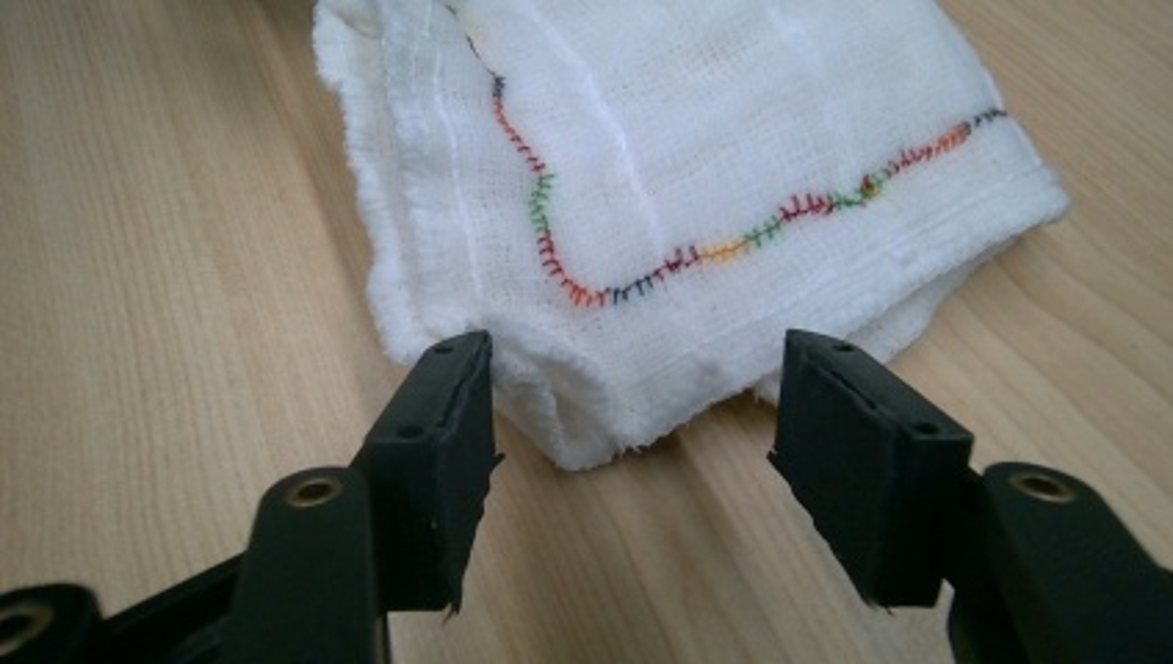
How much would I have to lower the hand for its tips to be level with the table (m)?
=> 0.021 meters
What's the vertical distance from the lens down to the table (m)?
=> 0.124 meters
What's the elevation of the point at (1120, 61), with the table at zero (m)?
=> 0.000 meters
